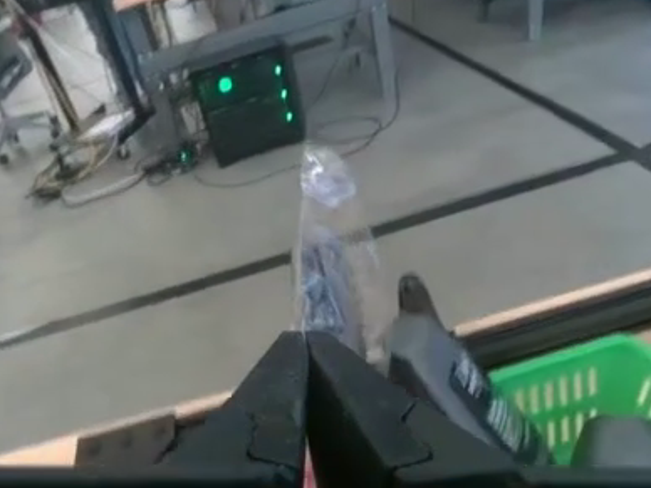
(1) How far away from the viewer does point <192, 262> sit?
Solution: 2.1 m
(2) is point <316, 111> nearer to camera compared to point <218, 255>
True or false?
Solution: false
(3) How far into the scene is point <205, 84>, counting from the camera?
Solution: 2.6 m
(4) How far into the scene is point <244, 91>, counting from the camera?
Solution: 2.7 m
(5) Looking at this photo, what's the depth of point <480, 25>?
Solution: 3.8 m
